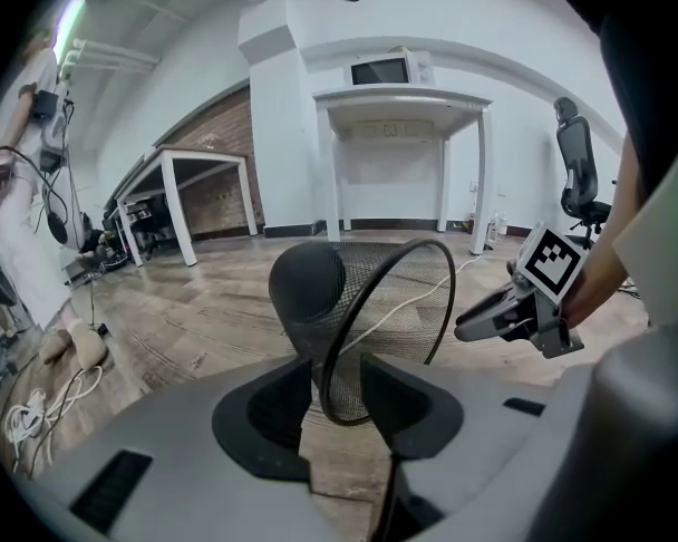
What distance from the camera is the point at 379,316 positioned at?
39.9cm

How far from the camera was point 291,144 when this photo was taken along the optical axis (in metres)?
0.97

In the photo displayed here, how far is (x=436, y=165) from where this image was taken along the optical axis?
102.1 centimetres

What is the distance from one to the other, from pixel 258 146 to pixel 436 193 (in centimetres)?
137.5

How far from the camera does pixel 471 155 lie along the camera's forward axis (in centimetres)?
92.6

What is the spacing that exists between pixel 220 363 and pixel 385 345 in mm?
345

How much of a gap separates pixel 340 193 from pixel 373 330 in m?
1.15

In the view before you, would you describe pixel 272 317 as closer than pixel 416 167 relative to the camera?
Yes

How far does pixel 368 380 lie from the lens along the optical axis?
94 mm

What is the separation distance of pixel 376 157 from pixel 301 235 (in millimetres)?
805

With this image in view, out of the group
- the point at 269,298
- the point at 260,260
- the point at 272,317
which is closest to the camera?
the point at 272,317

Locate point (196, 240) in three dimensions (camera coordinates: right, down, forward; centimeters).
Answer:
(-179.5, -39.9, 172.3)

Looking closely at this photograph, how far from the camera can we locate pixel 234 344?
328mm

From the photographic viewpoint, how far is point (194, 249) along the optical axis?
131.5cm

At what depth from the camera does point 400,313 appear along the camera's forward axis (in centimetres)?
39.9

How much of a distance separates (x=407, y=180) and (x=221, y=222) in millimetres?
1845

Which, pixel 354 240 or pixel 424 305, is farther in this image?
pixel 354 240

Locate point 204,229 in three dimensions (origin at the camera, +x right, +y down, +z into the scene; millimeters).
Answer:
(-1588, -506, 1640)

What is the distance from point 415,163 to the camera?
1047 mm

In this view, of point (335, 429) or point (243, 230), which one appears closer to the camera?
point (335, 429)

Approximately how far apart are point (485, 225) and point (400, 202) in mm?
663

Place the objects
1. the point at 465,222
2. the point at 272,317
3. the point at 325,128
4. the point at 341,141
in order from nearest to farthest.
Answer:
the point at 272,317 → the point at 325,128 → the point at 341,141 → the point at 465,222

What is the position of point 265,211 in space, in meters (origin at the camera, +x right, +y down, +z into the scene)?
(-0.573, -0.474, 1.221)
